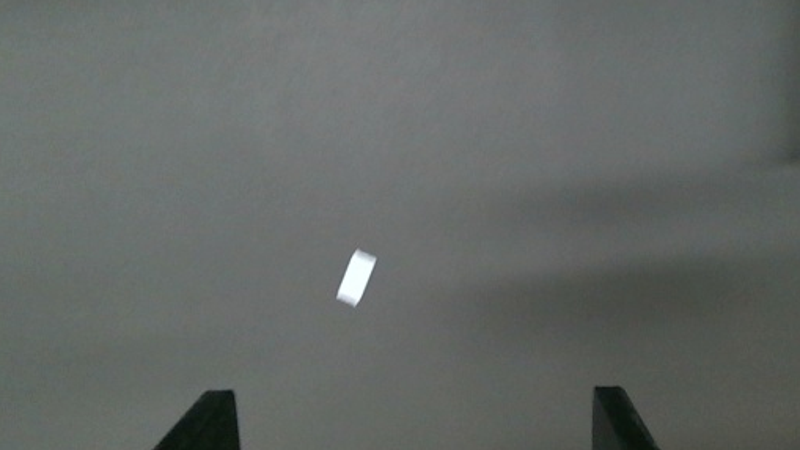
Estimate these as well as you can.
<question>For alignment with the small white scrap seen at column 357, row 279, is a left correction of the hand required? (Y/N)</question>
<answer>Y</answer>
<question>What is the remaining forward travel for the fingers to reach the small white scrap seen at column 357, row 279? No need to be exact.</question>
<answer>12 in</answer>
